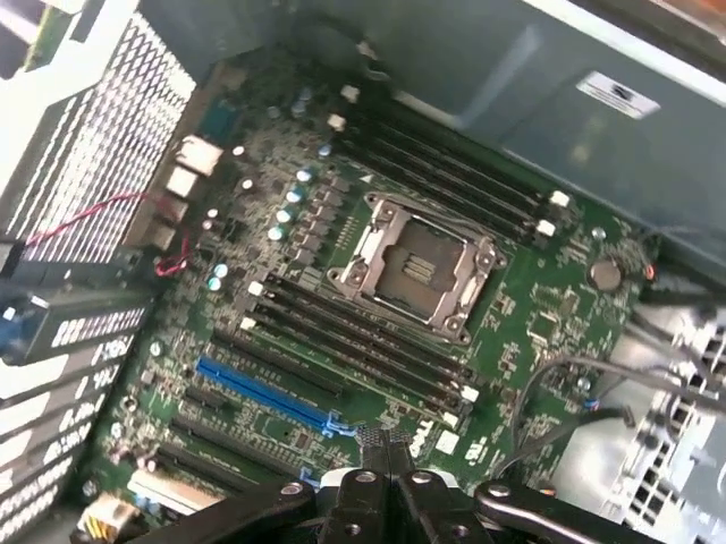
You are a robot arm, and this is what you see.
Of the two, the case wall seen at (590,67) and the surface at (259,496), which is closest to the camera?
the surface at (259,496)
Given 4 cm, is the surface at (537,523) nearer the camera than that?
no
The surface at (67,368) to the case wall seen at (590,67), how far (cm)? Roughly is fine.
27 cm
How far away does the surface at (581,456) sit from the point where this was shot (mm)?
315 mm
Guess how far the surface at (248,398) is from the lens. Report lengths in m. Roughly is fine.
0.29 m
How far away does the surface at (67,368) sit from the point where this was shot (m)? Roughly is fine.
0.22 m
